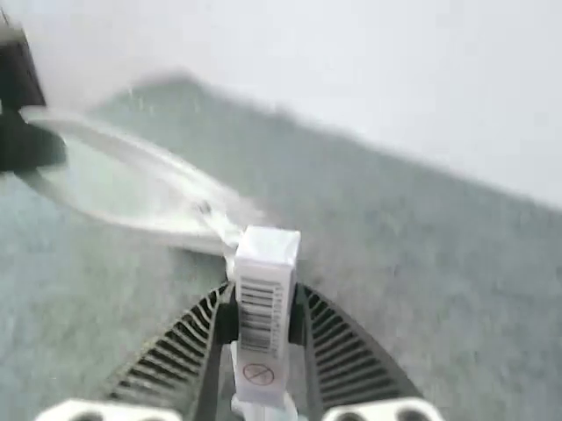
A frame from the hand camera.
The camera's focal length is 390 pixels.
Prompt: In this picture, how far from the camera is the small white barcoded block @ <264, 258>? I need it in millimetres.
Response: 113

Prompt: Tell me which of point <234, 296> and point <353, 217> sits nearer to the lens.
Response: point <234, 296>

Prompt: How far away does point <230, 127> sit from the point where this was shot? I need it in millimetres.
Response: 500

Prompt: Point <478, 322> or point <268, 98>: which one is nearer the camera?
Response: point <478, 322>

